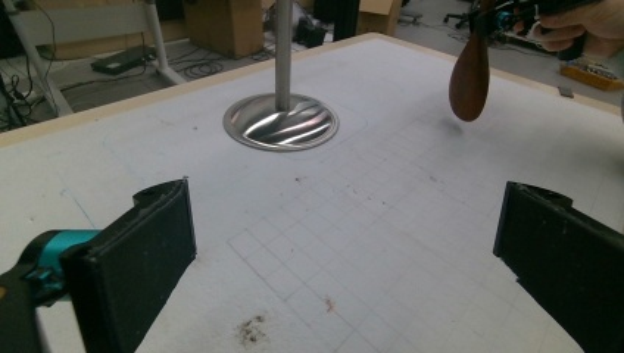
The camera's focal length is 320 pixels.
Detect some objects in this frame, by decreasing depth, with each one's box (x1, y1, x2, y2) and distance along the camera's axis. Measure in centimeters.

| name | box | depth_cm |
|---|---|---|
| cardboard box | [184, 0, 263, 59] | 199.8 |
| round metal stand | [224, 0, 338, 151] | 40.1 |

